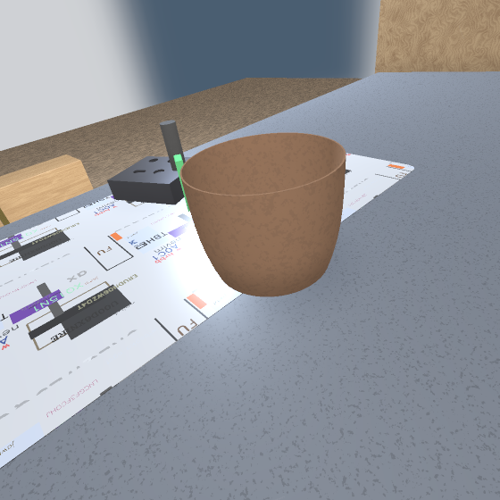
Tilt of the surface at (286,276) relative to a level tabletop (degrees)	79 deg
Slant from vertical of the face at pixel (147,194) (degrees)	0 deg
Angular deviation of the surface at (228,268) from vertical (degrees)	9 deg
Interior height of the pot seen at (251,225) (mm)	92 mm
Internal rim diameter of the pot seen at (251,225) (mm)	123 mm
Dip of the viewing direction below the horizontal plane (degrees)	35 deg
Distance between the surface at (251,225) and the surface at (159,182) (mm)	244 mm
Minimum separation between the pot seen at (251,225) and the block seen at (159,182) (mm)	119 mm
